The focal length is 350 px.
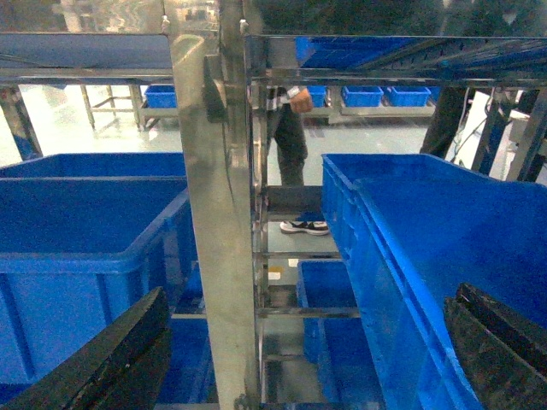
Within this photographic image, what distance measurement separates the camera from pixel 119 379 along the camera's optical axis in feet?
0.24

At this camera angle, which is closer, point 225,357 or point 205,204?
point 205,204

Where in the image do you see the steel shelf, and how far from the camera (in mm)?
(210, 223), 220 mm

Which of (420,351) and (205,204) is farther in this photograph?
(420,351)

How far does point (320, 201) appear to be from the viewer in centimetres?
105.3

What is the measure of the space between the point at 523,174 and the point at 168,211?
970 millimetres

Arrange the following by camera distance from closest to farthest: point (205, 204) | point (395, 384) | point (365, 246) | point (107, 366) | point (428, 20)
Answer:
1. point (107, 366)
2. point (428, 20)
3. point (205, 204)
4. point (395, 384)
5. point (365, 246)

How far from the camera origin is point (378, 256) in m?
0.45

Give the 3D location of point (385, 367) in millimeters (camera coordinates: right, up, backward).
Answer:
(121, -181, -405)

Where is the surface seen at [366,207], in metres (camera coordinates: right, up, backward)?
(0.126, 0.009, -0.517)

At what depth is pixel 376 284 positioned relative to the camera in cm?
45.6

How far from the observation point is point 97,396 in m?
0.07

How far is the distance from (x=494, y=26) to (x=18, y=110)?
3.626 feet

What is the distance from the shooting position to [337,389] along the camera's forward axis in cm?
82.3

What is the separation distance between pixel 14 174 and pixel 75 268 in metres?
0.70

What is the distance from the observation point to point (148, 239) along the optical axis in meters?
0.39

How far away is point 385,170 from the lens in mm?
1028

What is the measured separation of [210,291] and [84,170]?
0.93 m
